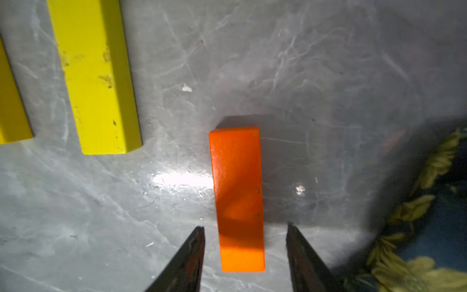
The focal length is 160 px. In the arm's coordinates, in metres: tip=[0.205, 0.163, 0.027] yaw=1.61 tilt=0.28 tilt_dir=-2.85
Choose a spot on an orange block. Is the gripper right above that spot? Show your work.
Orange block: pixel (237, 192)
Where the gripper would land: (239, 236)
Offset right in the picture ≈ -0.001 m
Offset up in the picture ≈ 0.026 m
Picture right, in the arm's axes = (cos(yaw), sin(yaw)) = (cos(1.61), sin(1.61)) = (-0.039, 0.999)
Picture up, in the arm's axes = (-sin(yaw), cos(yaw)) = (-0.999, -0.039)
Move = offset right × picture right + offset up × picture up = -0.001 × (-0.039, 0.999) + 0.026 × (-0.999, -0.039) = (-0.026, -0.002) m
Target = tip + move = (0.205, 0.163) + (-0.026, -0.002) = (0.179, 0.161) m
Distance to move = √((-0.026)² + (-0.002)²) = 0.026 m
Lined up (within 0.02 m)? 0.026 ≥ 0.02, so no
